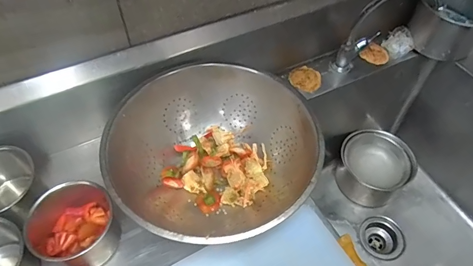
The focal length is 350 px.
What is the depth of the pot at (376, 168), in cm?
99.4
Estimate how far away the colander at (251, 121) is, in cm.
58.8
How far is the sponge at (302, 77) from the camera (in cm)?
80.1
